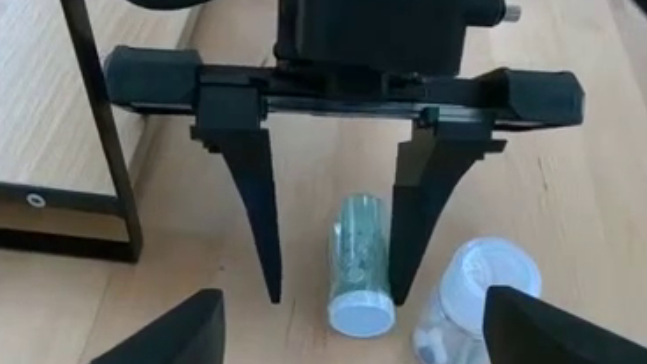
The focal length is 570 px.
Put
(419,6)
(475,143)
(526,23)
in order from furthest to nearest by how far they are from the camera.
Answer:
1. (526,23)
2. (475,143)
3. (419,6)

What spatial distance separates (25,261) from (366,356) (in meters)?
0.159

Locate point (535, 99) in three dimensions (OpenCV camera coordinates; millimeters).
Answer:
(82, -32, 223)

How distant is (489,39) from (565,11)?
0.248 ft

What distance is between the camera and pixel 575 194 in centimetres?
30.7

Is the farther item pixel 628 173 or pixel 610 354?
pixel 628 173

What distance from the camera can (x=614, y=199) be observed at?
307mm

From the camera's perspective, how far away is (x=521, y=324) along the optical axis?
0.310 feet

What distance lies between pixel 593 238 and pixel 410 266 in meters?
0.115

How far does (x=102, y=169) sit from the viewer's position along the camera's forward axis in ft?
0.765

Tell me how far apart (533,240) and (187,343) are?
0.791 ft

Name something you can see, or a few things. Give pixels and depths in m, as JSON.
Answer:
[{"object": "slim medicine bottle", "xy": [363, 262], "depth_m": 0.238}]

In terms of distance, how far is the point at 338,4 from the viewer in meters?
0.167

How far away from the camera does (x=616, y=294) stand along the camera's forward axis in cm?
26.7

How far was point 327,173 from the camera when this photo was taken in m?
0.302

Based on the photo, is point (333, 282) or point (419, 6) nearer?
point (419, 6)

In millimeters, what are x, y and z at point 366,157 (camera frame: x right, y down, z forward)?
(23, -13, 312)

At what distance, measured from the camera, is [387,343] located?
0.241 m
